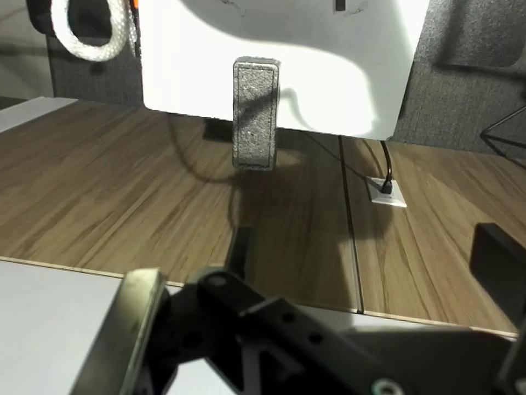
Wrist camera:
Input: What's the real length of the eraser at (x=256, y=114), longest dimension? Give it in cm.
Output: 12.4 cm
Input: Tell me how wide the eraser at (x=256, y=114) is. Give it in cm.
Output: 4.7 cm
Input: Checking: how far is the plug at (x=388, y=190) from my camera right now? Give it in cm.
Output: 95.4 cm
